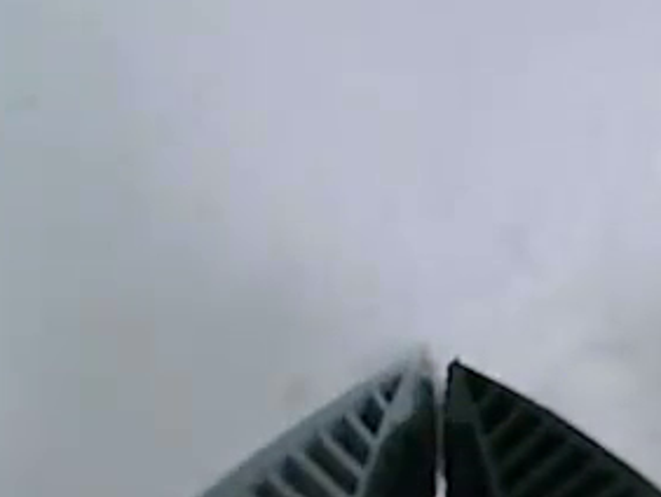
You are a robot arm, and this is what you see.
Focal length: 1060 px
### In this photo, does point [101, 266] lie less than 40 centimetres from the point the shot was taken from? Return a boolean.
true

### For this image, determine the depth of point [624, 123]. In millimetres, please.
Depth: 267 millimetres.

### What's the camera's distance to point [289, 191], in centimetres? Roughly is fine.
Approximately 27 centimetres.

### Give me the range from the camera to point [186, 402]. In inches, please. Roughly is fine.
Close to 10 inches.

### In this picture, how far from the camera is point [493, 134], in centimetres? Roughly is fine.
Around 27 centimetres.

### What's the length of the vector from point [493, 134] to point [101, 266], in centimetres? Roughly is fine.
I'd say 10 centimetres.

